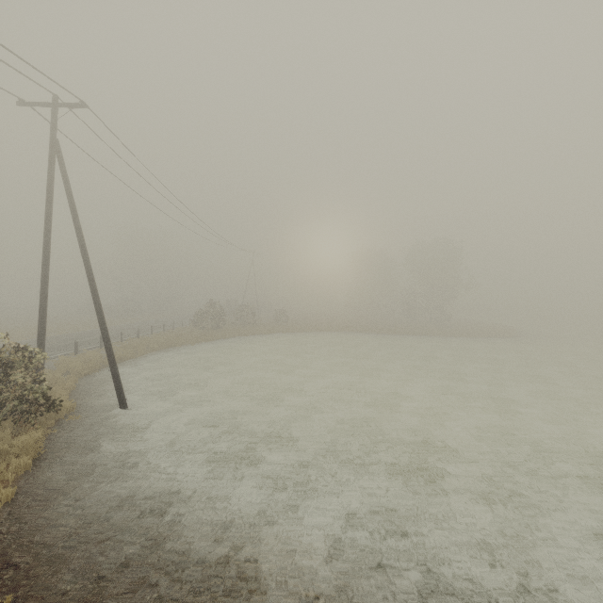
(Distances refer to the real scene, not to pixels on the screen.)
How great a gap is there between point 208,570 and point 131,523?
2.14 meters

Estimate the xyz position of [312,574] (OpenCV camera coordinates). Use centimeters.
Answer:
(19, 471, 521)

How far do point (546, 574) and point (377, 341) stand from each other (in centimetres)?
2783

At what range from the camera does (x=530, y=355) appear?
26953mm

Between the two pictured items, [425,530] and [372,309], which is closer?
[425,530]

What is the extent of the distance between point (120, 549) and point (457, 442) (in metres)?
10.2

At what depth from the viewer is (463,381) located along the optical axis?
18469 millimetres

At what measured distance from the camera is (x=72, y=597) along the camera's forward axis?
4.64m

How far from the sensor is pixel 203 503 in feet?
22.6

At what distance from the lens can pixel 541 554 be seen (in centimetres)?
589

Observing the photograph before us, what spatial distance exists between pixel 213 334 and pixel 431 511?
26.4m

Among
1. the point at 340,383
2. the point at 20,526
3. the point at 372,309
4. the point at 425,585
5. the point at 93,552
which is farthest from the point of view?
the point at 372,309

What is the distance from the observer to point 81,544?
562 centimetres

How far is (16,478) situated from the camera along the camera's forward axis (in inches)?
294

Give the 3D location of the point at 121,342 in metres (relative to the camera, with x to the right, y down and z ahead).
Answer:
(-15.22, 3.46, 25.44)

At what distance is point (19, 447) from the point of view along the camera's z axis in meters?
8.14

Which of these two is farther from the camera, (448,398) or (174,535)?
(448,398)

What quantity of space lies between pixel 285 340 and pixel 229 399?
60.1 ft

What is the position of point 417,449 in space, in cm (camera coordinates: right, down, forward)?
(383, 488, 991)

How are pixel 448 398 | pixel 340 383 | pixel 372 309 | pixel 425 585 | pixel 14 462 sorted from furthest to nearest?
1. pixel 372 309
2. pixel 340 383
3. pixel 448 398
4. pixel 14 462
5. pixel 425 585

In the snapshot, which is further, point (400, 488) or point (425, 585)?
point (400, 488)

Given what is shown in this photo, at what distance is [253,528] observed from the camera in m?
6.21
